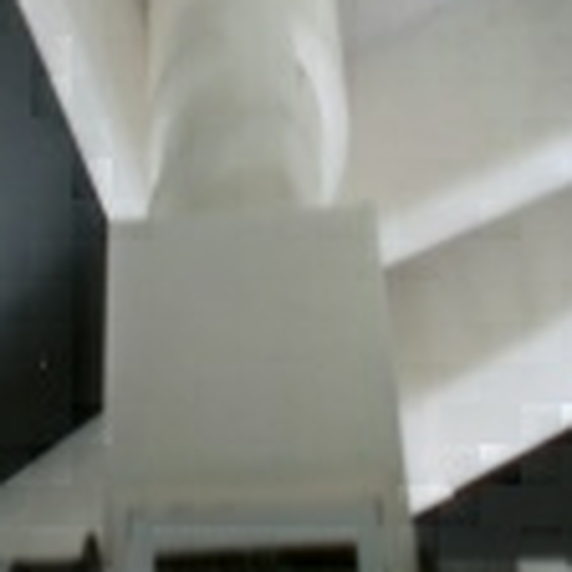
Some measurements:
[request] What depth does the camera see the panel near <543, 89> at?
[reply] 5.5 inches
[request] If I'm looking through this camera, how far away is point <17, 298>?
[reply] 7.4 inches
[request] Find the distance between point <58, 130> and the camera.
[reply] 6.5 inches
